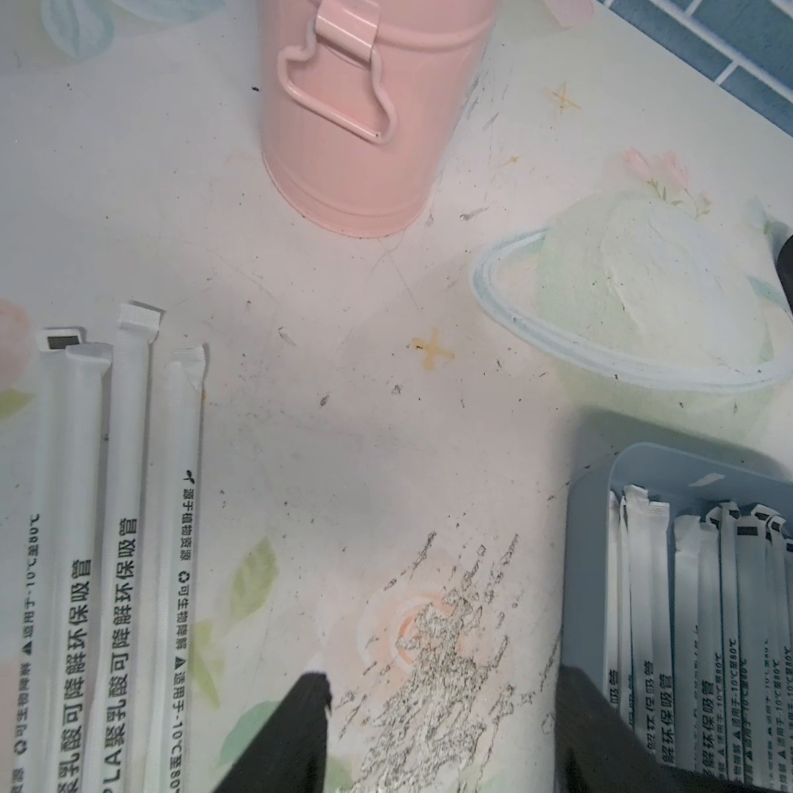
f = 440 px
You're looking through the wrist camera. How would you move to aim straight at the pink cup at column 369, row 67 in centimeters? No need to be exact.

left 2 cm, up 12 cm

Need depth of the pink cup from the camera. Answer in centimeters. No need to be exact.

15 cm

